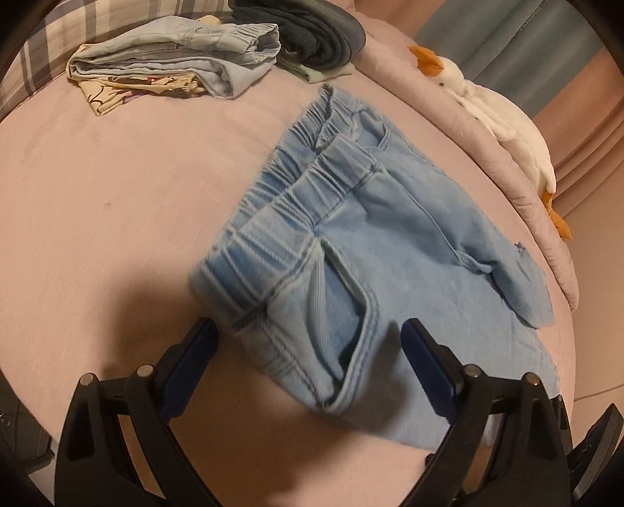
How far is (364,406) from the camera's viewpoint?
113mm

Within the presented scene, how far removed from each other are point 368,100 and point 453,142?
243 mm

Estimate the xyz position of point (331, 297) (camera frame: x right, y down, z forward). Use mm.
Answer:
(11, 23, 129)

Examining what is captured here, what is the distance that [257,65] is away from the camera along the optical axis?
0.194 metres

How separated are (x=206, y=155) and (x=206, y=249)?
0.074 meters

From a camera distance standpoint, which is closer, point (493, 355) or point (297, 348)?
point (297, 348)

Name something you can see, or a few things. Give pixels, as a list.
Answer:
- white goose plush (503, 121)
- dark rolled garment (312, 35)

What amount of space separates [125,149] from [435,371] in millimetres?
221

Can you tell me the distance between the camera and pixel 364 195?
0.506 feet

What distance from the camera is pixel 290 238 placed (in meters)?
0.119

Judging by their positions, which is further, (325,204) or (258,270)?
(325,204)

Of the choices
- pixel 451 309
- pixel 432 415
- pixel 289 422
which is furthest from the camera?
pixel 451 309

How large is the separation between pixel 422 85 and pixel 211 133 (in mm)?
462

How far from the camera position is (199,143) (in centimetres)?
14.8

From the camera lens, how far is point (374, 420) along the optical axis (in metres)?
0.113

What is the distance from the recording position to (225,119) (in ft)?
0.557

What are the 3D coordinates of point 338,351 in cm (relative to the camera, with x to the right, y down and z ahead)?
(1.4, 5.1, 11.8)

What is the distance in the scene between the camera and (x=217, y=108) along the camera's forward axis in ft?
0.566
